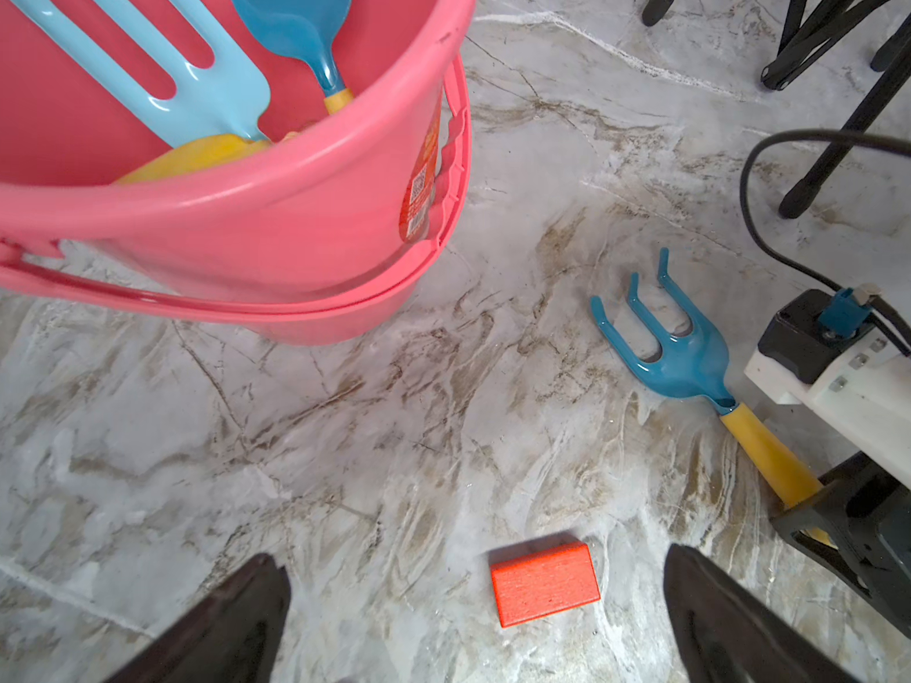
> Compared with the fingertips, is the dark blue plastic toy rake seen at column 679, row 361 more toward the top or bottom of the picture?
Top
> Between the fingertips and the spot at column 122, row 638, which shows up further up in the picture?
The fingertips
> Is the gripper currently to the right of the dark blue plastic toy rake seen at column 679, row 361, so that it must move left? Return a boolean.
False
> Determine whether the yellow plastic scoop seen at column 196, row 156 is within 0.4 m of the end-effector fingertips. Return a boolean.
True
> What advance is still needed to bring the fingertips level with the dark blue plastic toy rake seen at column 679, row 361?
0.178 m
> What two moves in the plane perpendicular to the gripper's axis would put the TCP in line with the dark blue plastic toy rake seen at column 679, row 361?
0.142 m to the right and 0.043 m down
